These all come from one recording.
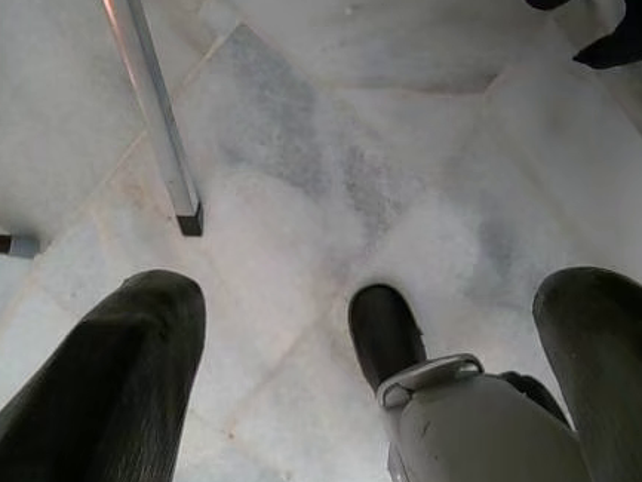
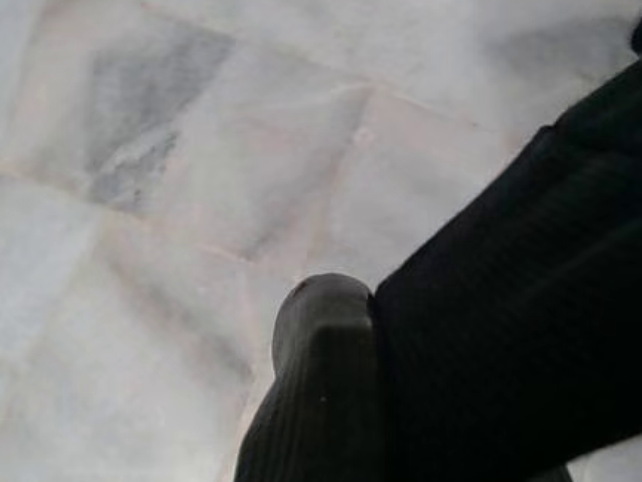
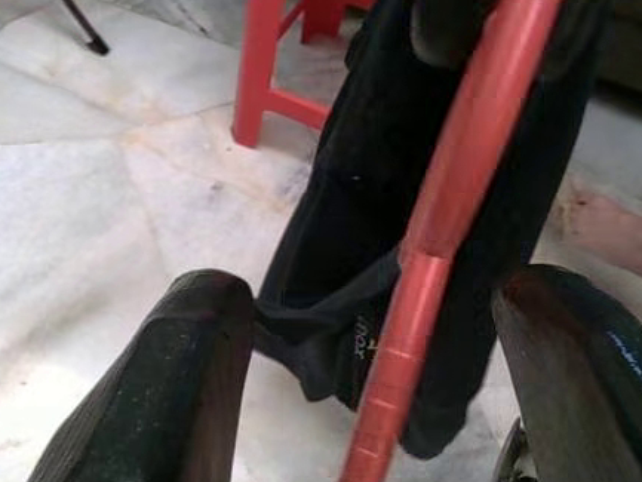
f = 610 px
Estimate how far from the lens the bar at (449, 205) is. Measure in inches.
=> The bar at (449, 205) sits 4.6 inches from the camera.
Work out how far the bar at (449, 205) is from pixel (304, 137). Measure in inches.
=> As the crow flies, the bar at (449, 205) to pixel (304, 137) is 36.3 inches.
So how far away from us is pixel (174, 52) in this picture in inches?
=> Pixel (174, 52) is at a depth of 43.8 inches.
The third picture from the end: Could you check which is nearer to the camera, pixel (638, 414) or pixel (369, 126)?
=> For pixel (638, 414) versus pixel (369, 126), closer to the camera is pixel (638, 414).
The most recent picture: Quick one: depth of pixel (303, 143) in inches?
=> The distance between the lens and pixel (303, 143) is 40.0 inches.
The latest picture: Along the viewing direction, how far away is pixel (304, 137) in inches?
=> Measured from the camera, pixel (304, 137) is 40.3 inches away.
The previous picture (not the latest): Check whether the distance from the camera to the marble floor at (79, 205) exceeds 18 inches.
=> yes
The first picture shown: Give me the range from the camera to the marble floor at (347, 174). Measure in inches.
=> Measured from the camera, the marble floor at (347, 174) is 25.0 inches away.
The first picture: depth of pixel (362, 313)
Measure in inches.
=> The range from the camera to pixel (362, 313) is 24.5 inches.
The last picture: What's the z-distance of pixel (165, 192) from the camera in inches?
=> The picture puts pixel (165, 192) at a depth of 36.9 inches.
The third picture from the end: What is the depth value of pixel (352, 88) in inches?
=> Relative to the camera, pixel (352, 88) sits at a depth of 24.9 inches.
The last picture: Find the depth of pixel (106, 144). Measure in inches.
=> The camera depth at pixel (106, 144) is 38.6 inches.
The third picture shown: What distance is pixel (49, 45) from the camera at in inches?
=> Pixel (49, 45) is at a depth of 43.0 inches.
